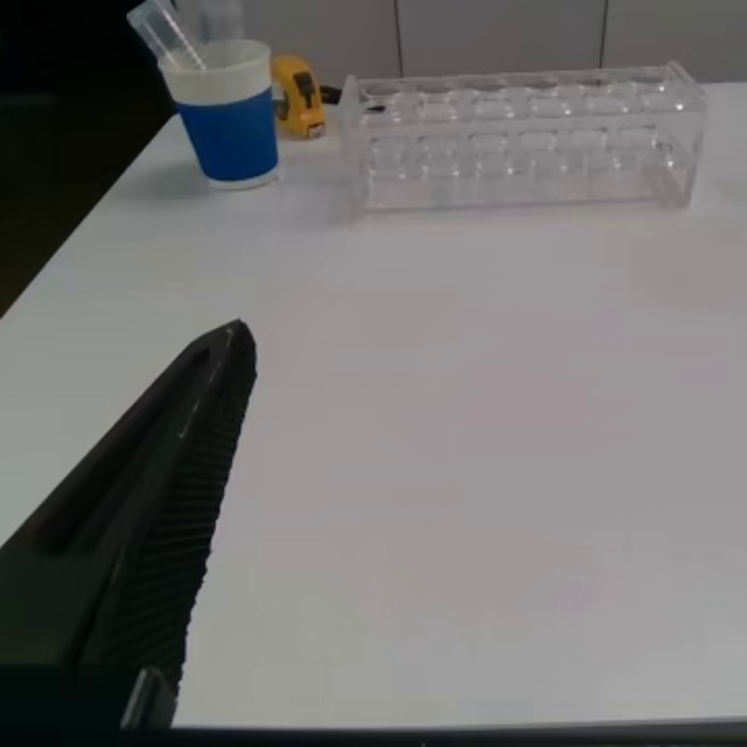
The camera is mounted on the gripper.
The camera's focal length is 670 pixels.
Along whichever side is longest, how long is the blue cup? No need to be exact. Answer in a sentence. Taking its longest dimension, the blue cup measures about 0.10 metres.
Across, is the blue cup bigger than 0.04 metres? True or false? True
